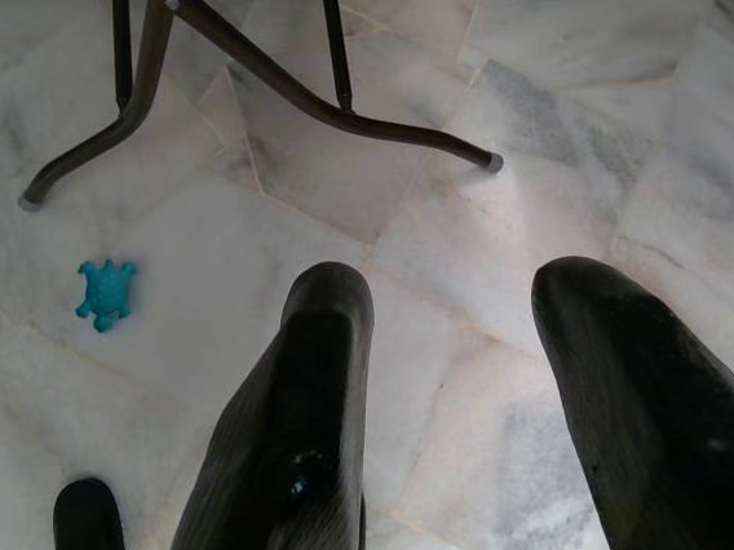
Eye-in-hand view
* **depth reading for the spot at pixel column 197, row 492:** 6.6 cm
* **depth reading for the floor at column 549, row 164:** 73.6 cm
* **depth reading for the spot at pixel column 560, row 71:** 78.2 cm
